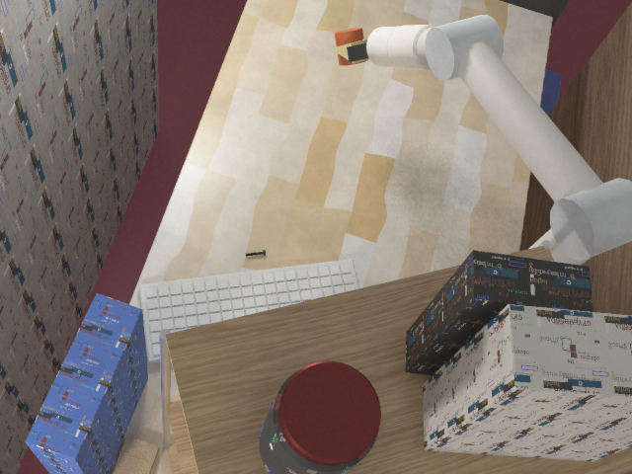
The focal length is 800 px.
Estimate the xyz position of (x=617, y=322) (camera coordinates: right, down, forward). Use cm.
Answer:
(21.4, 6.0, 56.4)

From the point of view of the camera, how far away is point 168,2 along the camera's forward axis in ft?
8.985

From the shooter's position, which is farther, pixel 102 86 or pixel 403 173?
pixel 102 86

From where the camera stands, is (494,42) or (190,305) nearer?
(494,42)

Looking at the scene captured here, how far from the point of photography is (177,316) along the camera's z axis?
1.262 metres

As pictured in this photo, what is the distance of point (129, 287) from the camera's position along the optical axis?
89.53 inches

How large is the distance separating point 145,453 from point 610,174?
958 millimetres

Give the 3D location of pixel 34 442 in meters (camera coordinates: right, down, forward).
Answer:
(-0.307, 0.224, 0.869)

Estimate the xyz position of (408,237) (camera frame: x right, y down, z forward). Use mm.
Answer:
(163, 1, 1411)

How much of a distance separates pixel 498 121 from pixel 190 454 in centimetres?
54.3

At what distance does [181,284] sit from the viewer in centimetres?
128.8

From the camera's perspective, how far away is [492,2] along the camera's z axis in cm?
169.1

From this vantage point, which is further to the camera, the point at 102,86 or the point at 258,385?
the point at 102,86

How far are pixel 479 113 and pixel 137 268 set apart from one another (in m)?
1.167

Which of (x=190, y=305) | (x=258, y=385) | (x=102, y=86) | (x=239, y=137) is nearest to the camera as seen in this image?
(x=258, y=385)

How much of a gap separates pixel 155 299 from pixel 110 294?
104.4 cm

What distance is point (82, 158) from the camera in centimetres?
175.4

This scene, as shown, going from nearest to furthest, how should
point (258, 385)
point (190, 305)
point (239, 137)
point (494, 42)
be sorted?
point (258, 385), point (494, 42), point (190, 305), point (239, 137)

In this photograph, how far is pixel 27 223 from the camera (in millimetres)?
1515

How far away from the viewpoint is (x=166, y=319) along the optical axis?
1.259 meters

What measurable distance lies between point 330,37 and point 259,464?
1.070 metres

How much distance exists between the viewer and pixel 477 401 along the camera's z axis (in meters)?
0.598

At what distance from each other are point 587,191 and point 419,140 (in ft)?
2.175
